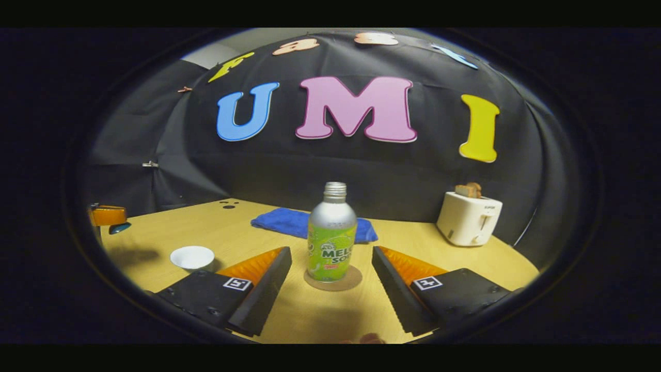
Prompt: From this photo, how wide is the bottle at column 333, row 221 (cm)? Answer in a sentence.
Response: A gripper closing on the bottle at column 333, row 221 needs an opening of about 6.0 cm.

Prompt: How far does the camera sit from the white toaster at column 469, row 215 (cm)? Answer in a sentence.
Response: The white toaster at column 469, row 215 appears at a camera distance of 30.9 cm.

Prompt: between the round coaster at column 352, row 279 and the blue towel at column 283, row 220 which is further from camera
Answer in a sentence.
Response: Of the pair the round coaster at column 352, row 279 and the blue towel at column 283, row 220, the one farther out is the blue towel.

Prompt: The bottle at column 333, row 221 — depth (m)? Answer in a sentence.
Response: The range from the camera to the bottle at column 333, row 221 is 0.201 m.

